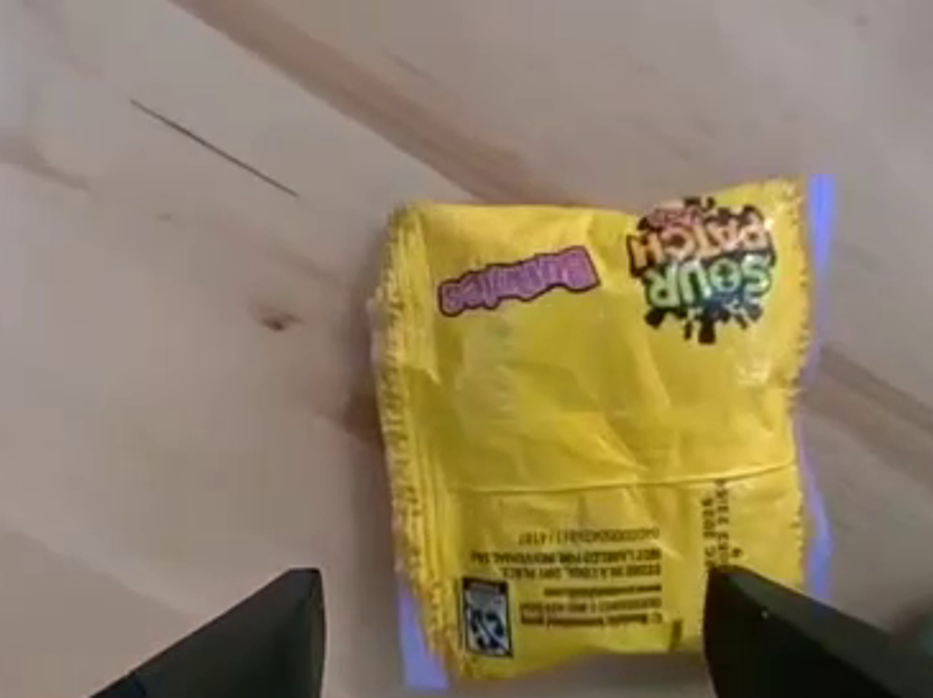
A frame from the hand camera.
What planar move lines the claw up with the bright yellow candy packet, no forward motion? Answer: 0.5 inches to the right and 0.4 inches up in the tool frame.
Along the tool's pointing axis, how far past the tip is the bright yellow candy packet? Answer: Approximately 0.9 inches.
